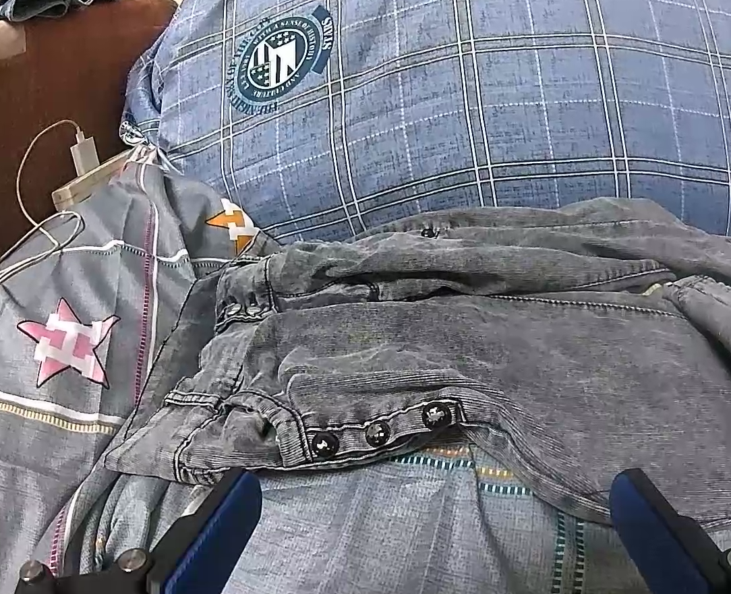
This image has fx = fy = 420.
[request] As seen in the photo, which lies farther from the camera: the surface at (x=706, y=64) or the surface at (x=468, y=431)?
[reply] My answer is the surface at (x=706, y=64).
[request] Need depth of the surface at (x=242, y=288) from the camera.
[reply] Looks like 39.6 cm.
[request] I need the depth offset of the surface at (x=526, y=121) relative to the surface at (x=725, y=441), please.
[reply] Around 24.9 cm deeper.
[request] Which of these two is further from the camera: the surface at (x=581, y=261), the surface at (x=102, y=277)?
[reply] I'd go with the surface at (x=102, y=277).
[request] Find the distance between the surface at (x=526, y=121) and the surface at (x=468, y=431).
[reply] Approximately 35.6 cm.
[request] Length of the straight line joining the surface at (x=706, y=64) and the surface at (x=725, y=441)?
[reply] About 45.4 cm, straight-line.
